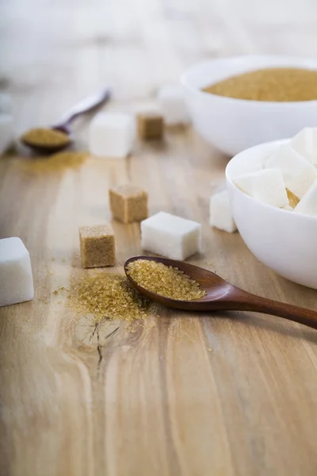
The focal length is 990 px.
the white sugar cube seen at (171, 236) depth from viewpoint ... 49 cm
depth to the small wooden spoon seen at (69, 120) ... 68 cm
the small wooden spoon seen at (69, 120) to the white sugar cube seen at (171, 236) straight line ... 22 cm
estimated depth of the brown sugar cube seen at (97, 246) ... 48 cm
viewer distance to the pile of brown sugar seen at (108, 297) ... 46 cm
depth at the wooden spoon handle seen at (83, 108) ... 71 cm
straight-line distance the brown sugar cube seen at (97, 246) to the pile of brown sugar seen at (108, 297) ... 4 cm
